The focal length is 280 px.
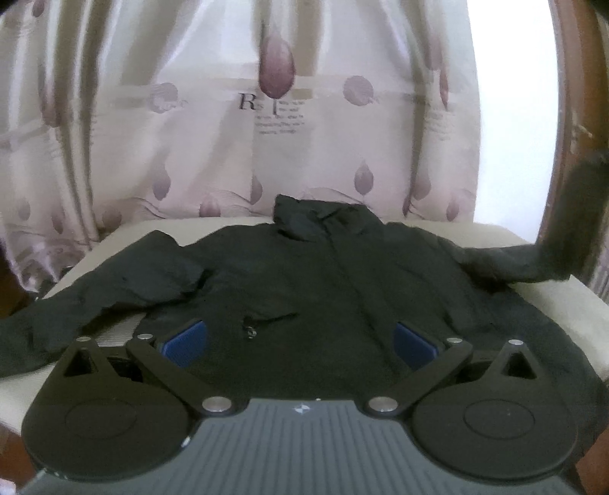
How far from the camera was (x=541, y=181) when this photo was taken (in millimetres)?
808

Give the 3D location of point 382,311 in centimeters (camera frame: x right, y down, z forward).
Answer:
(10.4, 7.6, 37.1)

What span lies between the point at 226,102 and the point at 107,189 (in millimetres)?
388

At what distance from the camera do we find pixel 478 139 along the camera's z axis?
711 millimetres

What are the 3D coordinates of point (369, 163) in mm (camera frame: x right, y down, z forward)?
(173, -250, 733)

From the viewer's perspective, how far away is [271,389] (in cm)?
25.5

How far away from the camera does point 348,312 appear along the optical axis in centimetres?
37.0

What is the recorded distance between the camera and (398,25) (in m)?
0.54

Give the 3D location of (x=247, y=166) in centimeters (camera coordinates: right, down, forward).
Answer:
(-14.9, -22.7, 69.3)

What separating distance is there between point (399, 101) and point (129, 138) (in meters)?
0.72

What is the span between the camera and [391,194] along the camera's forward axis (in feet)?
2.57

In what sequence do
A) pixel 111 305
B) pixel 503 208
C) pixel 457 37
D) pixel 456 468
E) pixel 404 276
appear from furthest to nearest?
pixel 503 208 → pixel 457 37 → pixel 404 276 → pixel 111 305 → pixel 456 468

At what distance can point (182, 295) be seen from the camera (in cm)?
36.0

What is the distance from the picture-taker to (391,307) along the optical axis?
1.240 feet

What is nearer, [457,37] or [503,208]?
[457,37]

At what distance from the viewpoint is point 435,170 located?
0.73 metres

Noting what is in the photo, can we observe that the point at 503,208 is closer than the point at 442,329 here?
No

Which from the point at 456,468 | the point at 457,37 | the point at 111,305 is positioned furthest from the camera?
the point at 457,37

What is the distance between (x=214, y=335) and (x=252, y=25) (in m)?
0.67

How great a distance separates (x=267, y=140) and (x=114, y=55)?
0.48 m

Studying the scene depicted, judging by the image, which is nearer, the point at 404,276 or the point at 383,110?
the point at 404,276

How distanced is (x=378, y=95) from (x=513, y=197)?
2.108ft

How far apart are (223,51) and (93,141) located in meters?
0.40
